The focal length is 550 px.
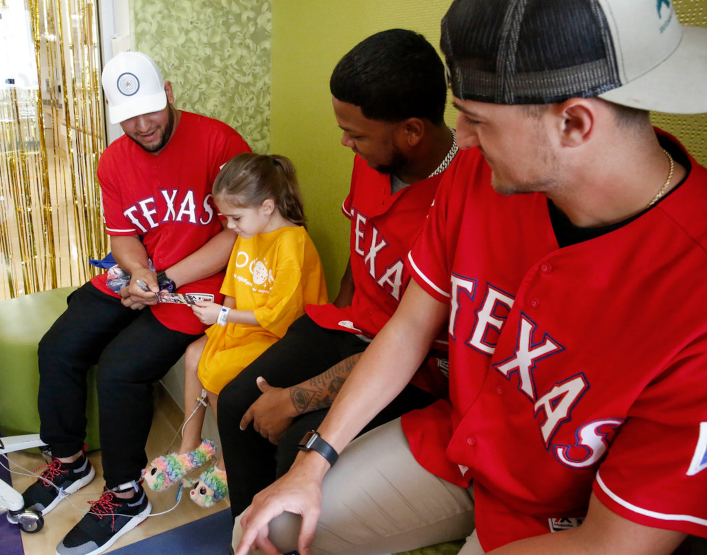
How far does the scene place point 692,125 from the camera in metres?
1.07

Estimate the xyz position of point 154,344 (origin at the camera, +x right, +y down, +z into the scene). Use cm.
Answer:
(-66, 22, 185)

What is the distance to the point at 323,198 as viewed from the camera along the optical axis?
7.42ft

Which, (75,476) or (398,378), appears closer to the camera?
(398,378)

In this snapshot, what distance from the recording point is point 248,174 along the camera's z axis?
5.81 ft

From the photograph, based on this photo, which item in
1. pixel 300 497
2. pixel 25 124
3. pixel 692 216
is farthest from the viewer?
pixel 25 124

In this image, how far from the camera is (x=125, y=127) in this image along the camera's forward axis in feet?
6.08

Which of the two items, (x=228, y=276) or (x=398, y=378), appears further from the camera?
(x=228, y=276)

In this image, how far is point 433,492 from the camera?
99 cm

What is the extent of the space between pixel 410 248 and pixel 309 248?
55 centimetres

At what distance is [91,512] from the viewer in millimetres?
1738

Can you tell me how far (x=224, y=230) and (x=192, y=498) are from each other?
2.99 feet

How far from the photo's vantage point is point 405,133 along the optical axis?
130 centimetres

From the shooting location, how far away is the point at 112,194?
1.99 metres

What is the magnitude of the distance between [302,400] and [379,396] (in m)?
0.27

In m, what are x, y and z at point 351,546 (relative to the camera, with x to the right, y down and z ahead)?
(0.00, 0.48, 0.99)

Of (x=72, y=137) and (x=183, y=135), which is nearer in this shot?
(x=183, y=135)

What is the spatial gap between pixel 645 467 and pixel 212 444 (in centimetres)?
150

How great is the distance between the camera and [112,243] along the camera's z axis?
2045 millimetres

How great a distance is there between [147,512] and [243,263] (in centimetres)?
88

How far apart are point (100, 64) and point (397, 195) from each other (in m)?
1.80

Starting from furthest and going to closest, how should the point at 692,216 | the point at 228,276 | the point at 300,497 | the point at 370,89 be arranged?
the point at 228,276 > the point at 370,89 > the point at 300,497 > the point at 692,216

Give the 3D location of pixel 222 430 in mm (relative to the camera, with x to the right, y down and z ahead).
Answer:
(-343, 401, 1449)
